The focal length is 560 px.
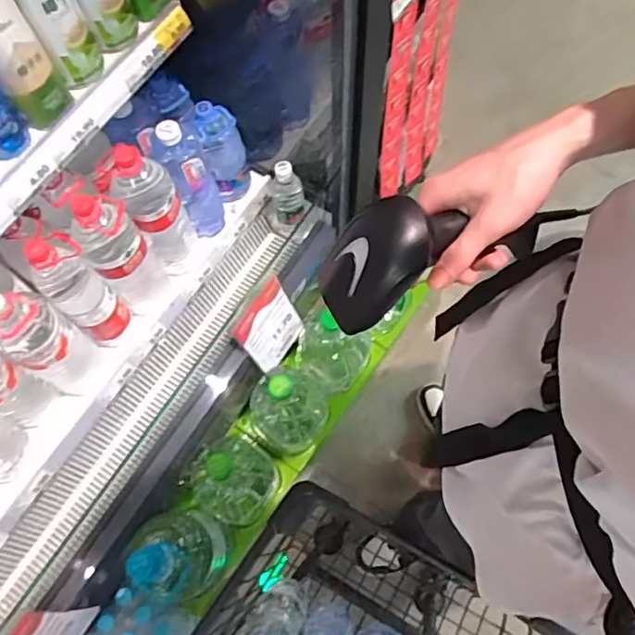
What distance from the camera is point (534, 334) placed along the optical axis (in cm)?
46.5

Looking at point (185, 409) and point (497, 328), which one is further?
point (185, 409)

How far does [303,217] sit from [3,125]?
575mm

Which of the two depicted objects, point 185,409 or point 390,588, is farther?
point 185,409

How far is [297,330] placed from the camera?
4.049ft

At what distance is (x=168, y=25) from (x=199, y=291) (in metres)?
0.479

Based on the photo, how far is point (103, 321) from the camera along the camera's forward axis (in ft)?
3.165

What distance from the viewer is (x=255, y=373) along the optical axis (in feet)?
4.086

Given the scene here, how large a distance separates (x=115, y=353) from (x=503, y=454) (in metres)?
0.821

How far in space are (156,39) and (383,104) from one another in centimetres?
43.3

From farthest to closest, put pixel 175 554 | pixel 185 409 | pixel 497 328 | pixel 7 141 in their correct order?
pixel 185 409
pixel 175 554
pixel 7 141
pixel 497 328

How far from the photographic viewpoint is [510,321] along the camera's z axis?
1.661ft

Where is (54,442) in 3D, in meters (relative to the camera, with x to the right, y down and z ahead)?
(-0.489, 0.233, 1.041)

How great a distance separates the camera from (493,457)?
461 millimetres

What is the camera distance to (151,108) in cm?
98.4

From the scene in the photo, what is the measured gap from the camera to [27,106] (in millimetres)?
754

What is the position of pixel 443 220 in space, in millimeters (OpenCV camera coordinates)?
(91, -69, 403)

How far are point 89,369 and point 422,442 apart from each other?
0.793 m

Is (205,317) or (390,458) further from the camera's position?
(390,458)

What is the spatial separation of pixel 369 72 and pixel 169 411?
0.726m

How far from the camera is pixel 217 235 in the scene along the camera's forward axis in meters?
1.141

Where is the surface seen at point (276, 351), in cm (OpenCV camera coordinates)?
(-8.8, 7.3, 120.4)

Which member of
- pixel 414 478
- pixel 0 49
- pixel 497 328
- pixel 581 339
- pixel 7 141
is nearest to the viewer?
pixel 581 339
